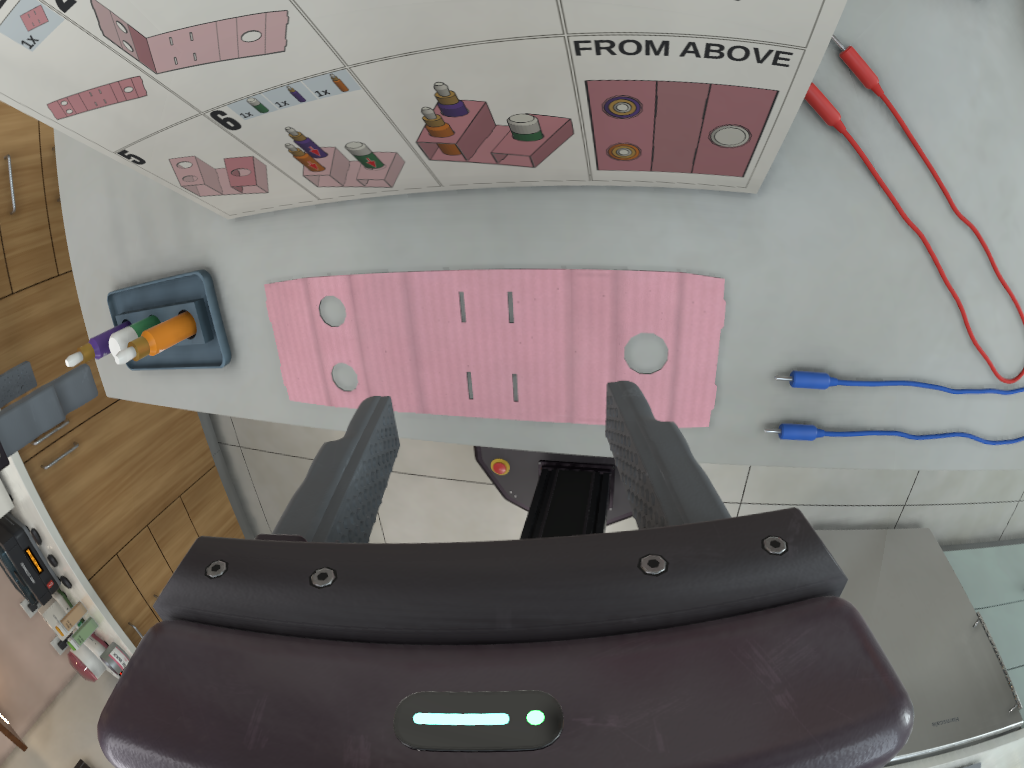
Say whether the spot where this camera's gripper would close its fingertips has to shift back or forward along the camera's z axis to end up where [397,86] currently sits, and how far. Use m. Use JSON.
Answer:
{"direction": "forward", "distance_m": 0.040}

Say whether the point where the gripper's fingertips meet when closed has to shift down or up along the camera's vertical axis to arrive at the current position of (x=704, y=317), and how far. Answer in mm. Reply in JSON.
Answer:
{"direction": "up", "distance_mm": 56}

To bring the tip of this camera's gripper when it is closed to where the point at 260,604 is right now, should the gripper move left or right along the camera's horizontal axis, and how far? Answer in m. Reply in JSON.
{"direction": "left", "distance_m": 0.034}

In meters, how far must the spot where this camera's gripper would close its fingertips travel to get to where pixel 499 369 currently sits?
0.210

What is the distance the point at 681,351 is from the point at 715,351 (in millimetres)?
25

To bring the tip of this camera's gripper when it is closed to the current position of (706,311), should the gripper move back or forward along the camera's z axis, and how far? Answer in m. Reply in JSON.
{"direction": "forward", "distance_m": 0.154}

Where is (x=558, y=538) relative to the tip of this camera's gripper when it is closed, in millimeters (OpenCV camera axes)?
(11, 14, -88)

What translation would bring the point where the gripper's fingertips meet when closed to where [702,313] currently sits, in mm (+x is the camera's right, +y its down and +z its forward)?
(136, -59, 156)

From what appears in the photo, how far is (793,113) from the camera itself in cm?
18.6

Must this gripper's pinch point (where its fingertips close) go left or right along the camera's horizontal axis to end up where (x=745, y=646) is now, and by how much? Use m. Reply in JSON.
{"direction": "right", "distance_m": 0.033}

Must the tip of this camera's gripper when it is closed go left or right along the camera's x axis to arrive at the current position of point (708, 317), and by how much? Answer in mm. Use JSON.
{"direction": "right", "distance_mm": 140}

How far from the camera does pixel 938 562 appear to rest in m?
1.052

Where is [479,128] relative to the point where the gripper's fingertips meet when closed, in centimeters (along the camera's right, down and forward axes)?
(-1.4, -14.9, 7.7)

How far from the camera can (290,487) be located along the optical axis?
1.797m

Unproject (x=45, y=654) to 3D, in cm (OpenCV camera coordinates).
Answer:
(-196.7, 114.0, 115.9)

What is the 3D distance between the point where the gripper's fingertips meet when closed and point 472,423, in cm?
24.1

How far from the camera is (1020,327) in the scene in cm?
24.8

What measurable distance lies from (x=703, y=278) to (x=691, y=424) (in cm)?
11.2

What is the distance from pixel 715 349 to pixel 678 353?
27 mm

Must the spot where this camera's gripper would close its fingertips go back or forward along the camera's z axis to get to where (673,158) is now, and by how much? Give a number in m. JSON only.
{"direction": "forward", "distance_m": 0.087}
